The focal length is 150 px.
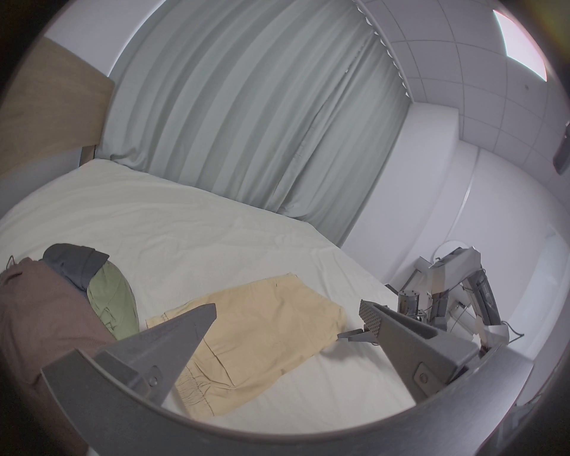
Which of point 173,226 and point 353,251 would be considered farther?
point 353,251

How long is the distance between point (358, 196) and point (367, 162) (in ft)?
1.470

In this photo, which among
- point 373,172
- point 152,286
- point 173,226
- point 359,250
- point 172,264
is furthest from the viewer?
point 359,250

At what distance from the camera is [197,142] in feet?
2.785

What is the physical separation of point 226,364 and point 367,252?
2283mm

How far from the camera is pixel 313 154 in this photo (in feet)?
4.402

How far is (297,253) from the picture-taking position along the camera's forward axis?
2.620 feet

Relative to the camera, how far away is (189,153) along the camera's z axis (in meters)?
0.856

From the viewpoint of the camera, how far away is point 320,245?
1144mm

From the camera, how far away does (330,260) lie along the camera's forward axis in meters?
0.957

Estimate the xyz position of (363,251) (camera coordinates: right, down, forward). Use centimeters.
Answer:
(113.9, 32.3, 208.5)

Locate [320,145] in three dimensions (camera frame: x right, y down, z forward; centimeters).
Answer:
(32.9, -77.7, 130.8)

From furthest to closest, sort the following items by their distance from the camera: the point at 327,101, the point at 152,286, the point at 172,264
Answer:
the point at 327,101 > the point at 172,264 > the point at 152,286

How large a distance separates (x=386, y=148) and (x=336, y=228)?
1326 millimetres

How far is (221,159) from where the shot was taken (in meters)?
0.994

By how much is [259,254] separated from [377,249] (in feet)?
6.579

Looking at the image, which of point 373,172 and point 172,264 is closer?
point 172,264

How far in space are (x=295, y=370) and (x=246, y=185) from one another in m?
1.197

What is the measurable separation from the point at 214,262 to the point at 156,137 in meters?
0.936

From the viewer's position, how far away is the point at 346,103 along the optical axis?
116.8 centimetres

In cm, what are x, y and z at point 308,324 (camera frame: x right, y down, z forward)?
(5.9, 24.3, 34.9)

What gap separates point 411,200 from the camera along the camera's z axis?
174.5 cm
